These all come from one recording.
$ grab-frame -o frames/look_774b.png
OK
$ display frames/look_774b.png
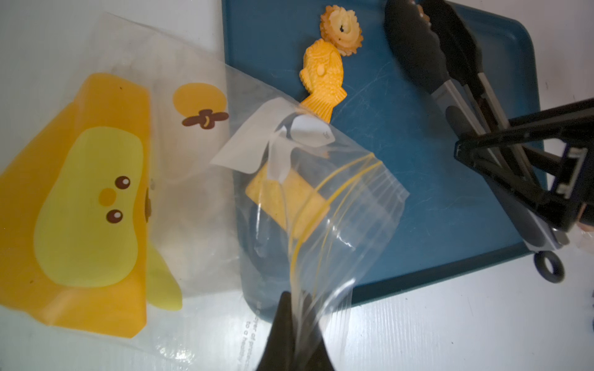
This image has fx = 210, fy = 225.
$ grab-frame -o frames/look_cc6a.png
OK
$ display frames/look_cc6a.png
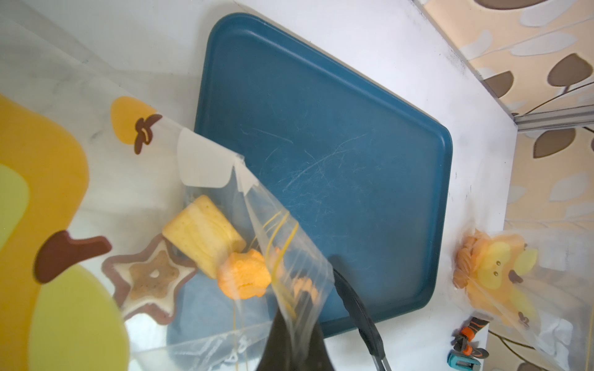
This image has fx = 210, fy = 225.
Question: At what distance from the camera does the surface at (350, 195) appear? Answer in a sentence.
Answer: The surface at (350, 195) sits about 9.4 inches away.

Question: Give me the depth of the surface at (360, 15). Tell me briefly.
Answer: Close to 9.4 inches.

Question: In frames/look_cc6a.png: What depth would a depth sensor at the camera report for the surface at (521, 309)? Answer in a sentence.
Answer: It's about 12.4 inches away.

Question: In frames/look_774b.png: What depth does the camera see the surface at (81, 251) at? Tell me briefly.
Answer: Around 4.1 inches.

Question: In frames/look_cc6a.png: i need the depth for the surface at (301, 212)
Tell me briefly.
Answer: Somewhere near 8.1 inches.

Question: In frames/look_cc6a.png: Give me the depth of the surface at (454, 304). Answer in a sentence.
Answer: Its depth is about 16.1 inches.

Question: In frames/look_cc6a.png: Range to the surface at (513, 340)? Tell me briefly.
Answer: About 20.3 inches from the camera.

